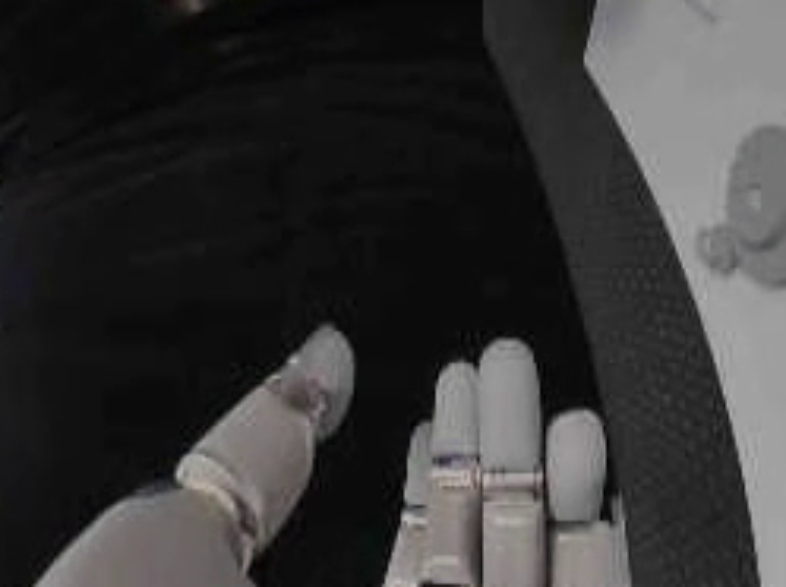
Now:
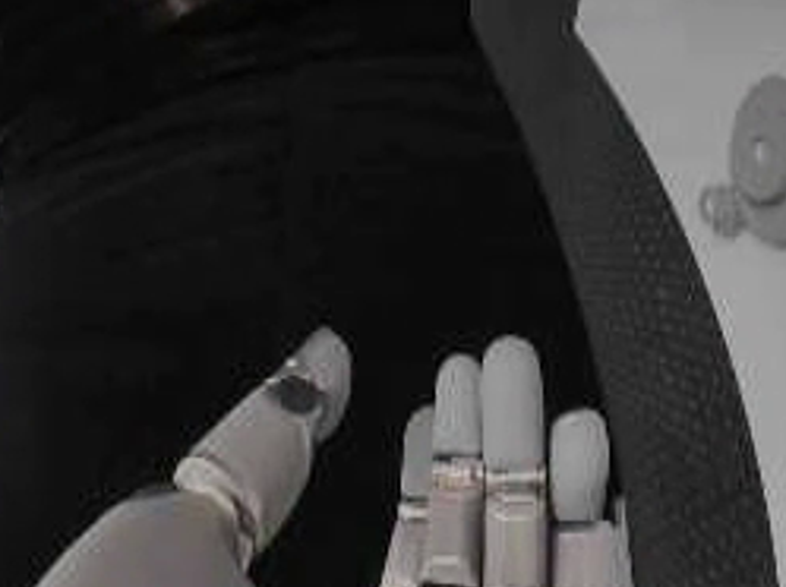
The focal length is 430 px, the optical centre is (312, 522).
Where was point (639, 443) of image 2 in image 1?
[636, 460]
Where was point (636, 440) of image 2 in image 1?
[633, 457]
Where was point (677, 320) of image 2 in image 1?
[675, 344]
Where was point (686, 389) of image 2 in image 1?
[682, 412]
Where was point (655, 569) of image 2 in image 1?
[648, 582]
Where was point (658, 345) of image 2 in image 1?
[656, 367]
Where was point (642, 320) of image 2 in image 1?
[641, 341]
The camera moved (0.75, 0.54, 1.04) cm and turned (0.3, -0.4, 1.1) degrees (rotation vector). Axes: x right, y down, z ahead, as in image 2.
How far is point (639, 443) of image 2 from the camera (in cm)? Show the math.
Match in image 1: (636, 460)
Lens distortion: too large to triangulate
Depth by eye ≈ 27.3 cm
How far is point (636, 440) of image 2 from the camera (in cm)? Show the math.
Match in image 1: (633, 457)
Lens distortion: too large to triangulate
Depth by eye ≈ 27.8 cm
